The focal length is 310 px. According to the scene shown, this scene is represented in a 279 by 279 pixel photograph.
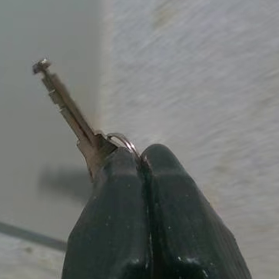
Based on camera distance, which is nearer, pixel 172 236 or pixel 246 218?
pixel 172 236

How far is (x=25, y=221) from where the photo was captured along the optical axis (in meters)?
0.147

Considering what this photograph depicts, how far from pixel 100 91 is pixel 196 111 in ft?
0.113

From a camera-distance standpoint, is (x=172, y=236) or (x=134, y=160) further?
(x=134, y=160)

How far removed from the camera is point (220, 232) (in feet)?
0.212

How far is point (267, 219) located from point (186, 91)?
54mm

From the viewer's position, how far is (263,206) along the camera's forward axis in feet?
0.369

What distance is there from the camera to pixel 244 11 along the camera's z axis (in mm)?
95

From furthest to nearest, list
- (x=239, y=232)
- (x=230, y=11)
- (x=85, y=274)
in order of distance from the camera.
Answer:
1. (x=239, y=232)
2. (x=230, y=11)
3. (x=85, y=274)

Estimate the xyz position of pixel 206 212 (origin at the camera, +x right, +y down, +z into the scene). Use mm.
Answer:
(14, 15, 67)

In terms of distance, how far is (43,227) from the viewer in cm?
14.4

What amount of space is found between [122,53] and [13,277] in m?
0.140

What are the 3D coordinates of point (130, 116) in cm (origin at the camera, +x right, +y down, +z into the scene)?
(-0.3, -0.8, 11.3)

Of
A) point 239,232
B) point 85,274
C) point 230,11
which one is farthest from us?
point 239,232

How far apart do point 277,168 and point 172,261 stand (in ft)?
0.209

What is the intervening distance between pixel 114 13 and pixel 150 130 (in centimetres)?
4.1

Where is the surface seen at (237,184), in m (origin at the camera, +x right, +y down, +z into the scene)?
(0.034, 0.016, 0.112)

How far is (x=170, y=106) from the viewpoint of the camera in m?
0.109

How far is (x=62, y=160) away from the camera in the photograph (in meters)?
0.123

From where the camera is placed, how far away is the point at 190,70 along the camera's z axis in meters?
0.104

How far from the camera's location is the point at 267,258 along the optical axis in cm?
11.9

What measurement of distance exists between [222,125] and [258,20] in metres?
0.033
